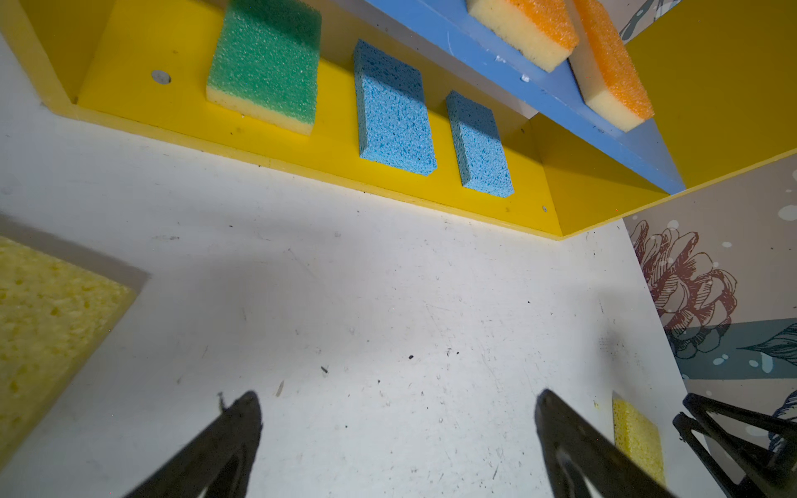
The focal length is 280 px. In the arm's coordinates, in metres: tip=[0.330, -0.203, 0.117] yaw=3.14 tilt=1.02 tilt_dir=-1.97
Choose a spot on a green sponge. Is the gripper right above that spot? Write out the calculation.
Green sponge: at (264, 69)
Spot straight below the gripper: (303, 395)
Offset right in the image: about -0.064 m
Offset up in the image: about 0.197 m
Image right, in the arm's axes = (cos(yaw), sin(yaw)) = (cos(3.14), sin(3.14)) = (-1.000, 0.002)
Image up, in the arm's axes = (-sin(yaw), cos(yaw)) = (-0.002, -1.000)
Move = offset right * image right + offset up * image up = -0.064 * (-1.000, 0.002) + 0.197 * (-0.002, -1.000) = (0.064, -0.197) m
Target = tip + move = (0.330, -0.203) + (0.064, -0.197) = (0.394, -0.400) m
Distance to move = sqrt(0.064^2 + (-0.197)^2) = 0.207 m
Lined up (within 0.02 m)? 0.207 >= 0.02, so no
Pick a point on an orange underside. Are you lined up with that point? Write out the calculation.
Orange underside: at (612, 57)
Spot straight below the gripper: (303, 395)
Offset right in the image: about 0.145 m
Offset up in the image: about 0.202 m
Image right, in the arm's axes = (cos(yaw), sin(yaw)) = (cos(3.14), sin(3.14)) = (-1.000, 0.002)
Image up, in the arm's axes = (-sin(yaw), cos(yaw)) = (-0.002, -1.000)
Move = offset right * image right + offset up * image up = 0.145 * (-1.000, 0.002) + 0.202 * (-0.002, -1.000) = (-0.145, -0.202) m
Target = tip + move = (0.330, -0.203) + (-0.145, -0.202) = (0.185, -0.405) m
Distance to move = sqrt((-0.145)^2 + (-0.202)^2) = 0.249 m
Lined up (within 0.02 m)? 0.249 >= 0.02, so no
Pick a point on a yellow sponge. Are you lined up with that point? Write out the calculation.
Yellow sponge: at (64, 312)
Spot straight below the gripper: (303, 395)
Offset right in the image: about -0.113 m
Offset up in the image: about 0.034 m
Image right, in the arm's axes = (cos(yaw), sin(yaw)) = (cos(3.14), sin(3.14)) = (-1.000, 0.002)
Image up, in the arm's axes = (-sin(yaw), cos(yaw)) = (-0.002, -1.000)
Move = offset right * image right + offset up * image up = -0.113 * (-1.000, 0.002) + 0.034 * (-0.002, -1.000) = (0.113, -0.034) m
Target = tip + move = (0.330, -0.203) + (0.113, -0.034) = (0.443, -0.237) m
Distance to move = sqrt(0.113^2 + (-0.034)^2) = 0.118 m
Lined up (within 0.02 m)? 0.118 >= 0.02, so no
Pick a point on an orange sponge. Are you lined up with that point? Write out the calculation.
Orange sponge: at (532, 25)
Spot straight below the gripper: (303, 395)
Offset right in the image: about 0.053 m
Offset up in the image: about 0.166 m
Image right, in the arm's axes = (cos(yaw), sin(yaw)) = (cos(3.14), sin(3.14)) = (-1.000, 0.002)
Image up, in the arm's axes = (-sin(yaw), cos(yaw)) = (-0.002, -1.000)
Move = offset right * image right + offset up * image up = 0.053 * (-1.000, 0.002) + 0.166 * (-0.002, -1.000) = (-0.053, -0.166) m
Target = tip + move = (0.330, -0.203) + (-0.053, -0.166) = (0.277, -0.369) m
Distance to move = sqrt((-0.053)^2 + (-0.166)^2) = 0.174 m
Lined up (within 0.02 m)? 0.174 >= 0.02, so no
